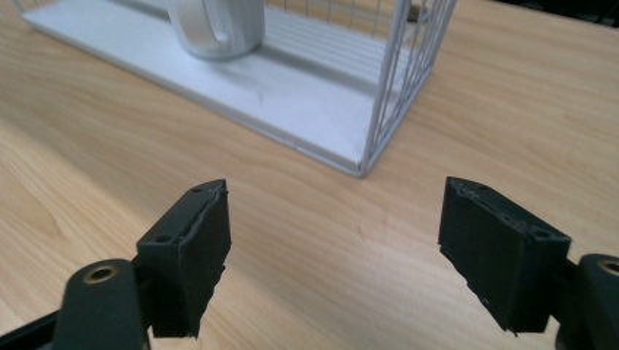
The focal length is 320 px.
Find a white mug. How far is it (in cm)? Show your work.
Position in the image: (218, 25)
Edges: (174, 29), (263, 29)
Size in pixels = 263 − 174 = 89 px
Actual size ≈ 7.8 cm
Distance = focal length × actual size / size in pixels = 320 × 7.8 / 89 = 28.0 cm
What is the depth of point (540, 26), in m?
0.360
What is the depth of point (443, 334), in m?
0.164
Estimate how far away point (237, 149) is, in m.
0.239
